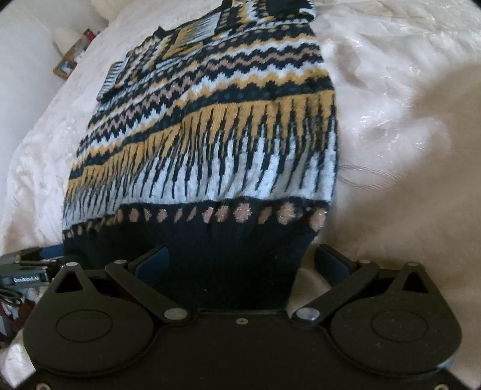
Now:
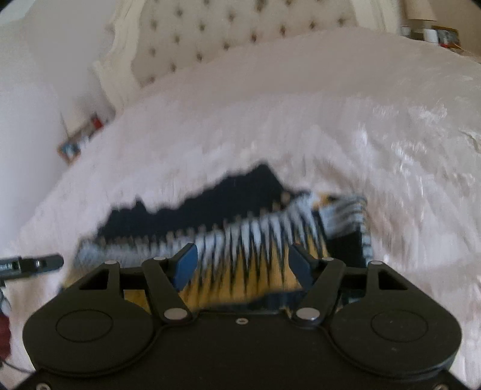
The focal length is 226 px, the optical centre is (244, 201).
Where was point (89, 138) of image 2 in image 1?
[84, 49]
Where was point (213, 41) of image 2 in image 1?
out of view
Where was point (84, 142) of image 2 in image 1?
[78, 55]
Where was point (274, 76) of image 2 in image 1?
out of view
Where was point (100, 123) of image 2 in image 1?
[93, 34]
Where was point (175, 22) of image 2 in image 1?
out of view
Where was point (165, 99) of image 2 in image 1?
out of view
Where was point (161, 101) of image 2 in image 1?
out of view
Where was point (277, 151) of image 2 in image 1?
out of view
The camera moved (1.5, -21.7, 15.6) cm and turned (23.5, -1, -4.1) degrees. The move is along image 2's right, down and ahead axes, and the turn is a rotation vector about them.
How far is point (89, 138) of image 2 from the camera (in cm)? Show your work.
Match in image 1: (84, 49)
Lens distortion: too large to triangulate
Depth by eye ≈ 122.8 cm
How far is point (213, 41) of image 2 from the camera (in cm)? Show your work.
Match in image 1: out of view, so can't triangulate
Depth by eye ≈ 91.7 cm
